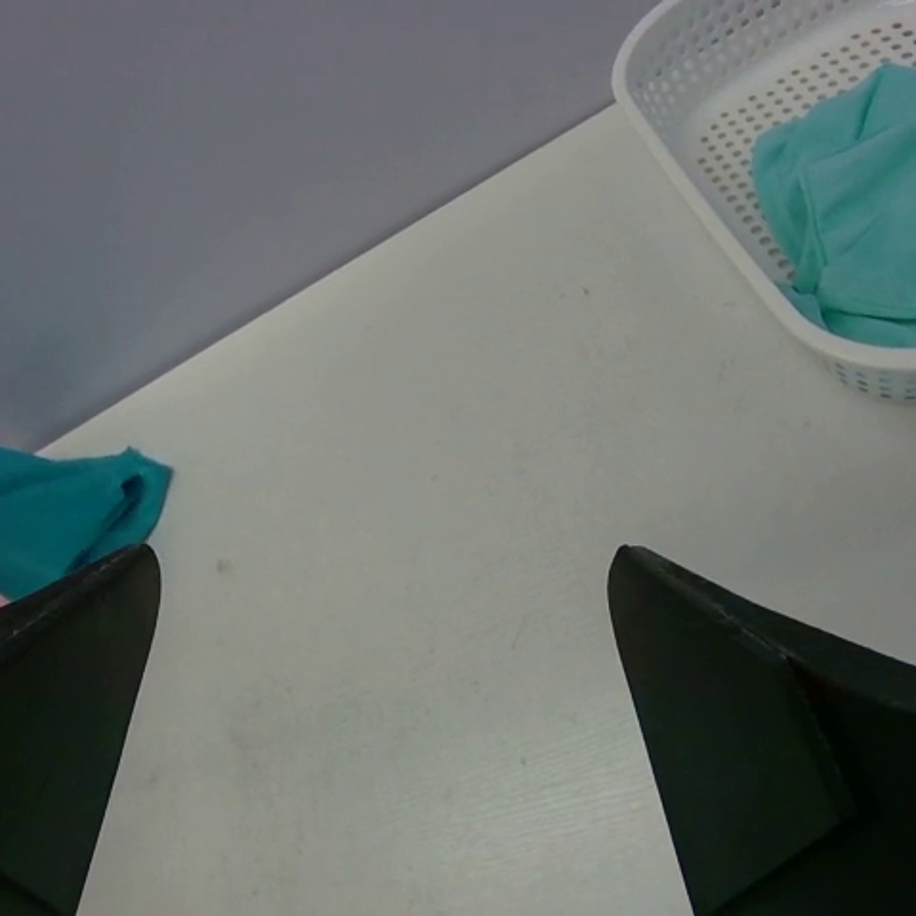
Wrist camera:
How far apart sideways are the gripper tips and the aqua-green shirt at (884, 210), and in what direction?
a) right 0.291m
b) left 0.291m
a)
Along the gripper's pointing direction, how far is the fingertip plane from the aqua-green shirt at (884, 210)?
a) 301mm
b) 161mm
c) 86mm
a)
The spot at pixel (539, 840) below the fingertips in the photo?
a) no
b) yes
b)
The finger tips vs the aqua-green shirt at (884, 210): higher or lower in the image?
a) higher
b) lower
b)
